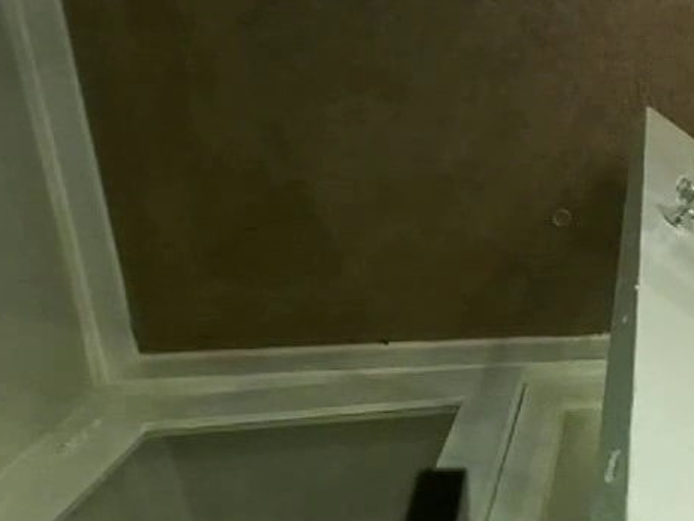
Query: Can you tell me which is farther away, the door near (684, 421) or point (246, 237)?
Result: Point (246, 237)
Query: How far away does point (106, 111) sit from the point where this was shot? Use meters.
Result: Approx. 1.39 metres
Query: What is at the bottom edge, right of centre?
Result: a black rectangular object
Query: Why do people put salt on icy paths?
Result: Salt helps melt the ice so people are less likely to slip.
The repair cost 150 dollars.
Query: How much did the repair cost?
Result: The repair cost 150 dollars.
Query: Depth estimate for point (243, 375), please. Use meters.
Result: Approx. 1.40 metres
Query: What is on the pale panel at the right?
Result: a shiny knob or handle
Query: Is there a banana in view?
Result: no, there isn't
